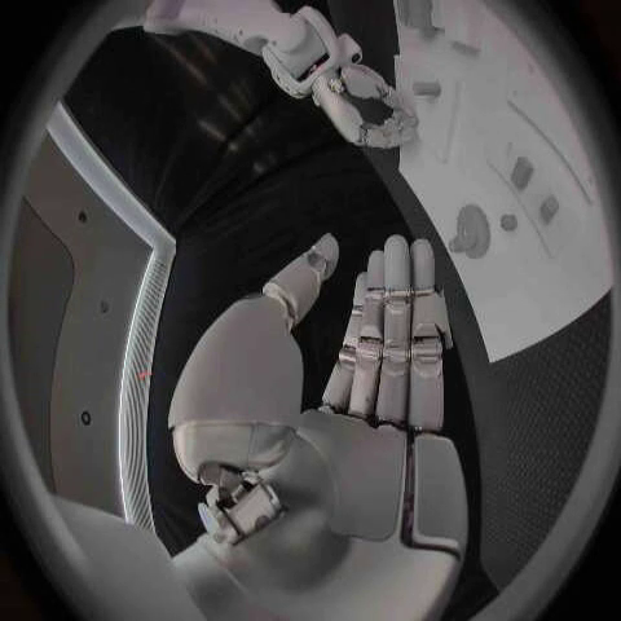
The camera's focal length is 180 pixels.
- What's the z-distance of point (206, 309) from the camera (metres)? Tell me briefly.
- By my estimate, point (206, 309) is 0.926 metres from the camera.
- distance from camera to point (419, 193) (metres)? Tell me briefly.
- From the lens, point (419, 193) is about 0.228 metres away.
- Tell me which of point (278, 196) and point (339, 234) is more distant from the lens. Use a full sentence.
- Of point (278, 196) and point (339, 234), the more remote from the camera is point (278, 196).
